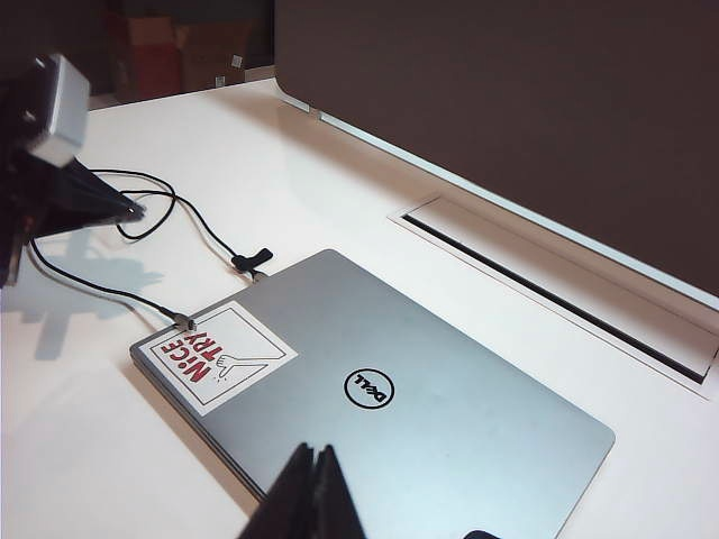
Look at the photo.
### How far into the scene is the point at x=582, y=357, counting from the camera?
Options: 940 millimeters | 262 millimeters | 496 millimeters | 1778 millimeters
496 millimeters

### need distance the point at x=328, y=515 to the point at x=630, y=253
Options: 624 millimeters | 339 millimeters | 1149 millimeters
624 millimeters

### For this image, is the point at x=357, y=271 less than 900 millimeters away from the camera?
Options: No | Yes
Yes

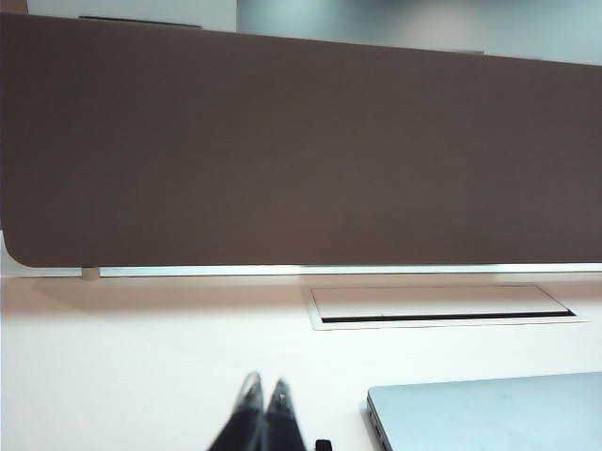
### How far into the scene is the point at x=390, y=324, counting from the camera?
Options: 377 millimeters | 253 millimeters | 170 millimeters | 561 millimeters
561 millimeters

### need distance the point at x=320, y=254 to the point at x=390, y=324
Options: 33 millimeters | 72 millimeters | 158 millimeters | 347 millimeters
158 millimeters

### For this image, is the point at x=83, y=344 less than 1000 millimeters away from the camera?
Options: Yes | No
Yes

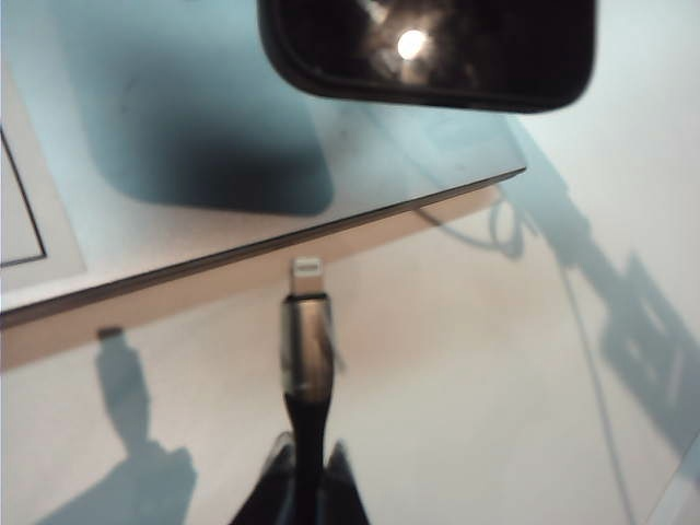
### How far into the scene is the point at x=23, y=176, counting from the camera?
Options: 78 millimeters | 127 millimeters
127 millimeters

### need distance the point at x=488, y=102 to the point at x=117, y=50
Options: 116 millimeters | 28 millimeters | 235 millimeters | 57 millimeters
116 millimeters

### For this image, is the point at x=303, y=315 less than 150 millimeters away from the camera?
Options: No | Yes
Yes

